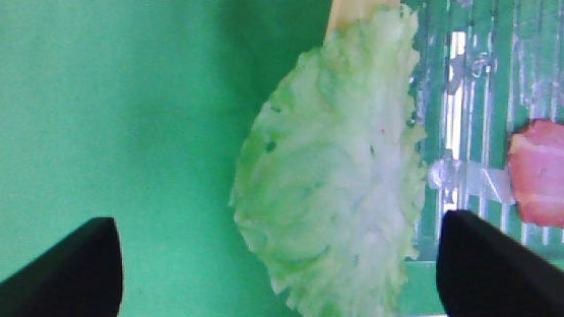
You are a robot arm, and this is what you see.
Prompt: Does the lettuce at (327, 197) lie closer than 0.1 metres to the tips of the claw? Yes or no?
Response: Yes

